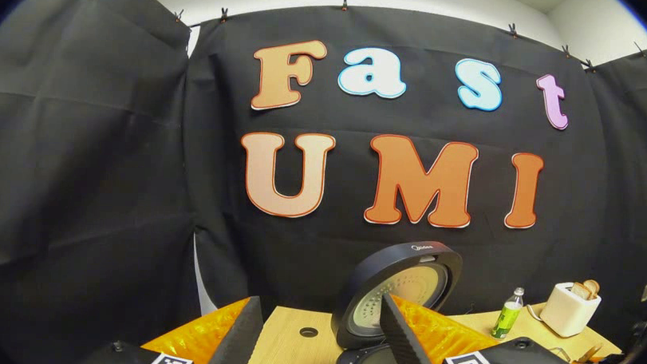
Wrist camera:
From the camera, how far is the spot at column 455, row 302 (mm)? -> 720 mm
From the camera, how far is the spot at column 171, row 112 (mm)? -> 839 mm
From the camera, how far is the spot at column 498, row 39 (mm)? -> 677 mm
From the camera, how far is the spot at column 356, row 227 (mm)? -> 801 mm
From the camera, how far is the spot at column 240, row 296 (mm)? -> 1014 mm
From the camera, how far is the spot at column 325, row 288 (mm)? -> 840 mm
